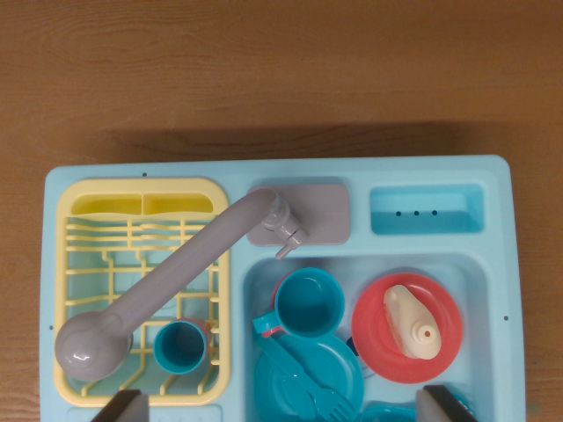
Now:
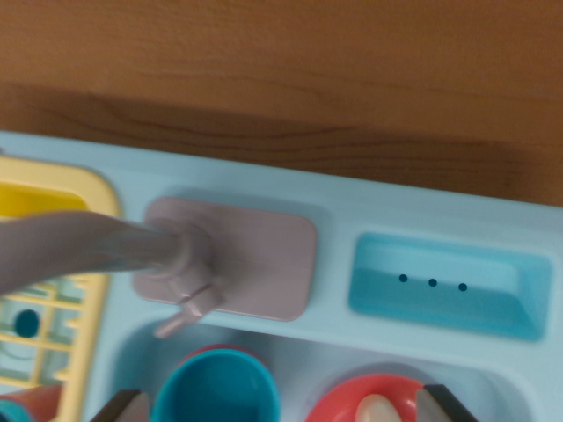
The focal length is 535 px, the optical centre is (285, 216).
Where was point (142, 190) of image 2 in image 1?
[239, 185]
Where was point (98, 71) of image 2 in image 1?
[167, 113]
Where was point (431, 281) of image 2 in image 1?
[415, 212]
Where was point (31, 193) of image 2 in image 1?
[165, 199]
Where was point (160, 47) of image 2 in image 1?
[207, 91]
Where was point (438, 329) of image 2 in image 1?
[425, 234]
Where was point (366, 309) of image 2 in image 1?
[382, 232]
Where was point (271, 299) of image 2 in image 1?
[330, 233]
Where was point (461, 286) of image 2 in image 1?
[433, 212]
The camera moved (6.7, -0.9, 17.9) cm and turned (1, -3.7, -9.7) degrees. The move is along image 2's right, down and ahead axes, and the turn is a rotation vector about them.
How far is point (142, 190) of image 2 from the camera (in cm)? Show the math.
Same point in image 1: (239, 185)
Lens distortion: small
Without the rotation = (239, 185) rotated by (-1, 3.7, 9.7) degrees = (279, 190)
Shift in x = 279 − 142 = 137 px
Pixels from centre = 279 − 285 = -6 px
Depth = (focal length × move right − pixels from centre × move ahead) / shift = (535 × 6.7 − (-6) × 17.9) / 137 = (3584.5 − (-107.4)) / 137 = 3691.9 / 137 = 26.9 cm
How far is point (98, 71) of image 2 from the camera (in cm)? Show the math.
Same point in image 1: (167, 113)
Lens distortion: small
Without the rotation = (167, 113) rotated by (-1, 3.7, 9.7) degrees = (221, 108)
Shift in x = 221 − 98 = 123 px
Pixels from centre = 221 − 285 = -64 px
Depth = (focal length × move right − pixels from centre × move ahead) / shift = (535 × 6.7 − (-64) × 17.9) / 123 = (3584.5 − (-1145.6)) / 123 = 4730.1 / 123 = 38.5 cm
